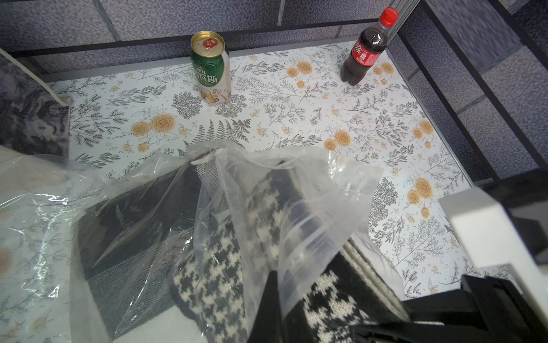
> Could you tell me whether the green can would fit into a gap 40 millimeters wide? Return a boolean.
False
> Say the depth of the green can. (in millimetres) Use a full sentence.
The green can has a depth from the camera of 321 millimeters.
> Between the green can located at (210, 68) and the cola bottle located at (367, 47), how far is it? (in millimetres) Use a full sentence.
The cola bottle and the green can sit about 337 millimeters from each other.
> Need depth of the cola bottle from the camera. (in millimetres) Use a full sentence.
The camera is separated from the cola bottle by 419 millimeters.
